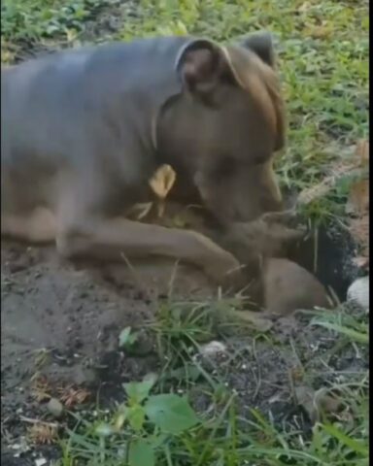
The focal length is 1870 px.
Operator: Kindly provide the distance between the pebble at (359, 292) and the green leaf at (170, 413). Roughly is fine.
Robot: 0.3 m
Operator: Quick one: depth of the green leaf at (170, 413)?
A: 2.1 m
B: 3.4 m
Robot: A
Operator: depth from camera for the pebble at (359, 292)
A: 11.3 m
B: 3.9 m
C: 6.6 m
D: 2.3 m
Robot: D
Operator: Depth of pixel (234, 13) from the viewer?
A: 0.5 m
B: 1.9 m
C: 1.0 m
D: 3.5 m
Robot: B
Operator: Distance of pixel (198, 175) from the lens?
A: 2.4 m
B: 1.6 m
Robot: B
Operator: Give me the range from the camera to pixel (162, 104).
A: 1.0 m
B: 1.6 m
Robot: B
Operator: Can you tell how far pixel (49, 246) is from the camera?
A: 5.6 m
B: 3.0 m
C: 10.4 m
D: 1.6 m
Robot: D
